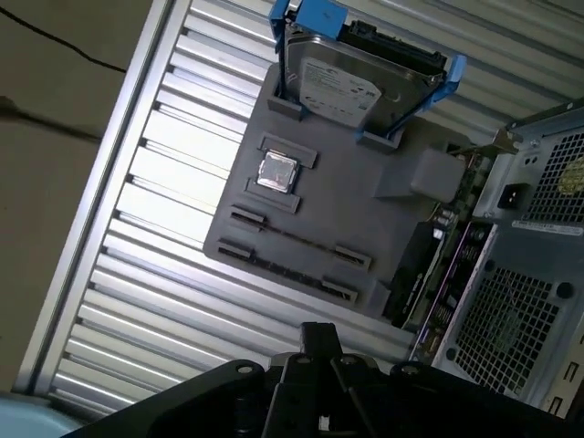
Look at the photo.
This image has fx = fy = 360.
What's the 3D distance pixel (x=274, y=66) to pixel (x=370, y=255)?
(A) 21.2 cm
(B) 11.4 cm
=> (A) 21.2 cm
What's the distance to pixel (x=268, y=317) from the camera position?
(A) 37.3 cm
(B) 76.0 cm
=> (A) 37.3 cm
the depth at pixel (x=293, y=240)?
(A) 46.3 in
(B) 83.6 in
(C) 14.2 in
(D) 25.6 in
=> (C) 14.2 in
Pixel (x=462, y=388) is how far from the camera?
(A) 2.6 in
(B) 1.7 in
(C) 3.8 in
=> (C) 3.8 in
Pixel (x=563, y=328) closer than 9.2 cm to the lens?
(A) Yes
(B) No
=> (B) No
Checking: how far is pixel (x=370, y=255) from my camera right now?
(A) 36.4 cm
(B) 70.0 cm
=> (A) 36.4 cm
